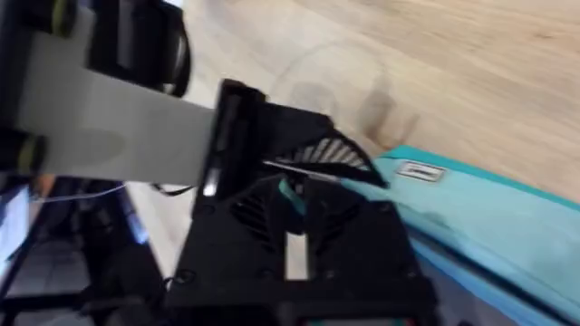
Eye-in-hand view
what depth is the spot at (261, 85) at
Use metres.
0.477 metres.
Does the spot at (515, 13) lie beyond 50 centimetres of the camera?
Nope.
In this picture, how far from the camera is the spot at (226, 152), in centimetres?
22.5 centimetres.
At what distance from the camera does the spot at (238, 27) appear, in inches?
21.6 inches.
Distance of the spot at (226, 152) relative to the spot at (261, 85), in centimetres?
27.2 centimetres.
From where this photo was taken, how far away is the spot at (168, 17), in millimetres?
252 millimetres.
